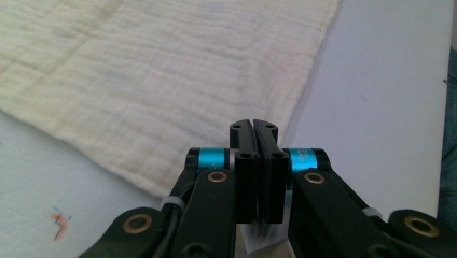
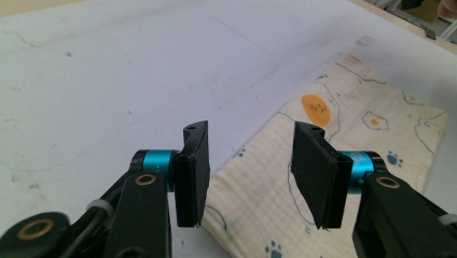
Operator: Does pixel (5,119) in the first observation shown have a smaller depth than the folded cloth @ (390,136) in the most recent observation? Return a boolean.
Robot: true
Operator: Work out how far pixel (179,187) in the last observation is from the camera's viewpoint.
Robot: 7.6 cm
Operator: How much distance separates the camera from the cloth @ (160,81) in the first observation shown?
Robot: 13.6 cm
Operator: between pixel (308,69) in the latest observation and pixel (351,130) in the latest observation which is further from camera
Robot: pixel (308,69) in the latest observation
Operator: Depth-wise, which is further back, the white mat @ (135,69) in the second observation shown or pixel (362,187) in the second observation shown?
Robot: the white mat @ (135,69) in the second observation shown
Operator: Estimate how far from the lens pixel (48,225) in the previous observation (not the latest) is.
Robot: 9.9 cm
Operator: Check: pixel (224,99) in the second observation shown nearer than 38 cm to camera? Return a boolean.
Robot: true
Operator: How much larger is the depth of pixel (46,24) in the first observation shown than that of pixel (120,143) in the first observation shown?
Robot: 3.5 cm
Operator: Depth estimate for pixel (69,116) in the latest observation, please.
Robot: 19.3 cm
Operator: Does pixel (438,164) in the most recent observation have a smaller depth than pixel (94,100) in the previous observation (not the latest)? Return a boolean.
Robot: false
